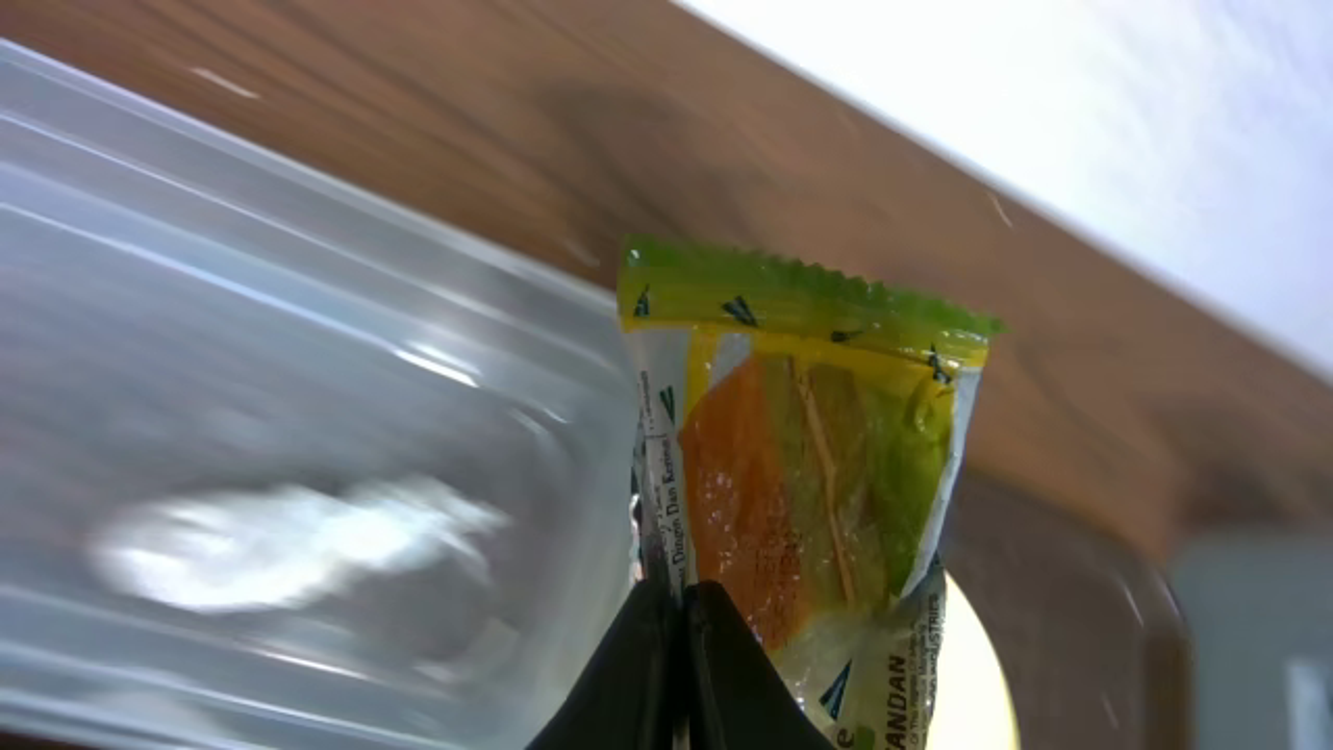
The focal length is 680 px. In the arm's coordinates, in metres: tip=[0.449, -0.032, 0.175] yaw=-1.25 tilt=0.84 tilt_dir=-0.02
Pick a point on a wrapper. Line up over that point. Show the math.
Wrapper: pixel (807, 365)
Spot straight below the gripper: (500, 607)
Error right in the picture: about 0.025 m
Error up in the picture: about 0.040 m
Picture right, in the arm's axes = (cos(yaw), sin(yaw)) = (cos(-1.25), sin(-1.25)) = (0.315, -0.949)
Picture up, in the arm's axes = (-sin(yaw), cos(yaw)) = (0.949, 0.315)
Move = error right * picture right + error up * picture up = 0.025 * (0.315, -0.949) + 0.040 * (0.949, 0.315) = (0.046, -0.011) m
Target = tip + move = (0.449, -0.032) + (0.046, -0.011) = (0.495, -0.043) m
Distance to move = sqrt(0.046^2 + (-0.011)^2) = 0.047 m
Already lined up (within 0.02 m)? 0.047 >= 0.02, so no
